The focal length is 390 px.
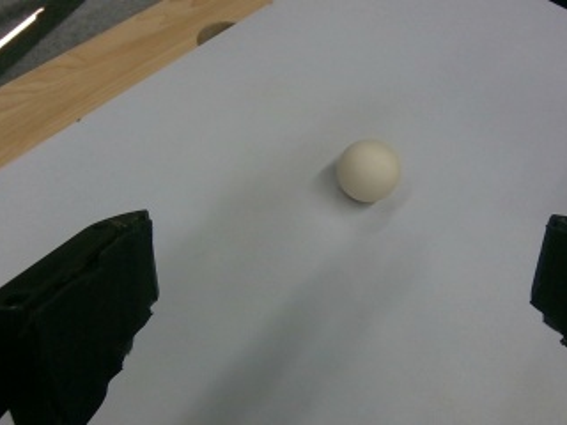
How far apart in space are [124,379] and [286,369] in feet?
0.277

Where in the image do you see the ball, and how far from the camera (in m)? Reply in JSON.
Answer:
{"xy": [367, 170], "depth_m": 0.229}

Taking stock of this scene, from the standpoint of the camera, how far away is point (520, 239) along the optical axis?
244 millimetres

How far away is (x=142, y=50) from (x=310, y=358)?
30.7cm

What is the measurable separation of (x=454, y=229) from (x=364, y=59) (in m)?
0.168

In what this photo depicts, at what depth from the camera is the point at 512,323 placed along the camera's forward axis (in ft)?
0.716

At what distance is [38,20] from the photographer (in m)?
1.325

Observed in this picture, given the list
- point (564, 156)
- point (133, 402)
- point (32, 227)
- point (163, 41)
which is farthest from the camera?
point (163, 41)

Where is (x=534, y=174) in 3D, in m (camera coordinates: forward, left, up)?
(0.269, -0.184, 0.028)

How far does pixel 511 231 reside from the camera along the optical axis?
0.247 m

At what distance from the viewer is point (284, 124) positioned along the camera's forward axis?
29.0 centimetres

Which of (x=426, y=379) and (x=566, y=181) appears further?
(x=566, y=181)

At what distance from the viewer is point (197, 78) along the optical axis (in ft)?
1.022

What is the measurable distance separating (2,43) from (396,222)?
4.926ft

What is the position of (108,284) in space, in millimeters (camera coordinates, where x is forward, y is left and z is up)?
(73, 32, -13)

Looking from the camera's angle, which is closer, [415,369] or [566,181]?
[415,369]

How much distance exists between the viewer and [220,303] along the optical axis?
22.5cm

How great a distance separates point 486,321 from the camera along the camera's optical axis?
0.719 ft
